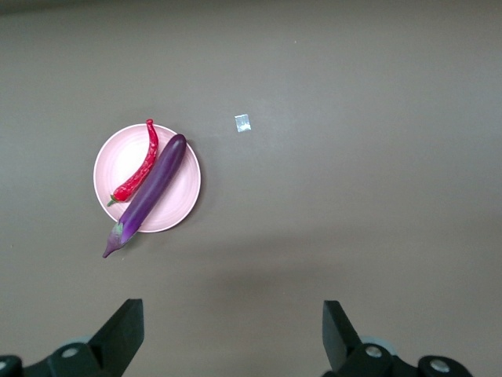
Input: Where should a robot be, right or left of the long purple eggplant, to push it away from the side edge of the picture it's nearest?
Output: left
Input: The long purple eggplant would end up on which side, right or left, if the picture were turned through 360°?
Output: left
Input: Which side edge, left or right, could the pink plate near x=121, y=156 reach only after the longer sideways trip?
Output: right
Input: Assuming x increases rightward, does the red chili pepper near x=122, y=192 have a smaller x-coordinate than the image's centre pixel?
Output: yes
